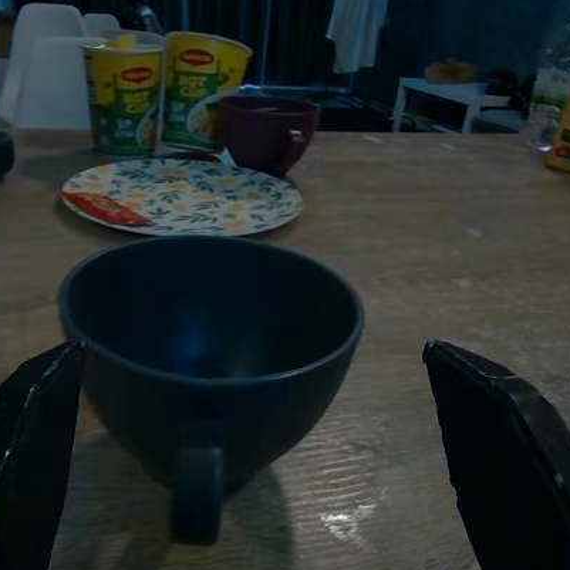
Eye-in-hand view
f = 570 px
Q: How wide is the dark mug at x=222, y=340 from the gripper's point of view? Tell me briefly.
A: 9.5 cm, roughly.
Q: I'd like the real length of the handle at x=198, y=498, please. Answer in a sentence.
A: It's about 3.0 cm long.
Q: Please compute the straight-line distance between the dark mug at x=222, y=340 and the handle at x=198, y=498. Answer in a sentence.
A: The distance is about 10.3 cm.
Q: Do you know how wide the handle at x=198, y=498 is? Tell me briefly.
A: The handle at x=198, y=498: about 1.2 cm.
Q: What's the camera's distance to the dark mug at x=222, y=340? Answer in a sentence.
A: It's 23.3 cm away.
